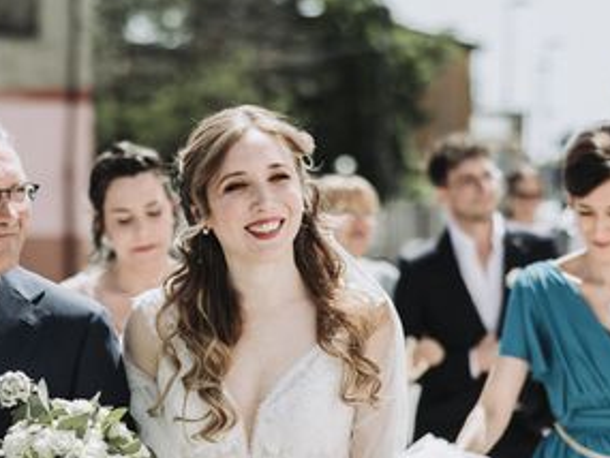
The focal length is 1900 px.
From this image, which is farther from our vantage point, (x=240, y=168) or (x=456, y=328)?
(x=456, y=328)

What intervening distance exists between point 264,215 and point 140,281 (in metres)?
2.14

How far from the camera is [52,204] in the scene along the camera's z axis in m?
40.6

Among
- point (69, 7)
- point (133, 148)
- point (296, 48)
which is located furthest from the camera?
point (296, 48)

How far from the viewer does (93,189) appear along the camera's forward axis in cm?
623

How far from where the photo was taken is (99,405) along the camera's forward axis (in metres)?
3.69

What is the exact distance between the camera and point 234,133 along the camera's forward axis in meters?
3.99

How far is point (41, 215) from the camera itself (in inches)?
1612

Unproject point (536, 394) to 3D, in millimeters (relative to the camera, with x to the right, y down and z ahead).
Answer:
(791, 569, 6557)

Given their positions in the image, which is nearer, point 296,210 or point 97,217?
point 296,210

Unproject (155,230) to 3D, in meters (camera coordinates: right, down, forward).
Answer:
(-0.48, 0.00, 6.05)

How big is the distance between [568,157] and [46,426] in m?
2.65

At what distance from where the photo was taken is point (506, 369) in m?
5.79

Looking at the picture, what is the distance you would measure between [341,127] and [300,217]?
6293 cm

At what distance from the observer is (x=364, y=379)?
12.9 ft

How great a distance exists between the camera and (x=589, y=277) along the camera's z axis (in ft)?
18.9

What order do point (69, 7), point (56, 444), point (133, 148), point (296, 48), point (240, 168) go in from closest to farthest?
1. point (56, 444)
2. point (240, 168)
3. point (133, 148)
4. point (69, 7)
5. point (296, 48)

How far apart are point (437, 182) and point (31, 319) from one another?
4859 mm

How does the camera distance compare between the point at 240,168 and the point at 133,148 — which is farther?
the point at 133,148

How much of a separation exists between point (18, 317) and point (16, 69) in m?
38.7

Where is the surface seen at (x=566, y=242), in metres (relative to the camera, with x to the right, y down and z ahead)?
(1.21, 0.07, 8.91)

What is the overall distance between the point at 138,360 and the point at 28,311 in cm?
44

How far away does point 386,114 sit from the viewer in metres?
64.9
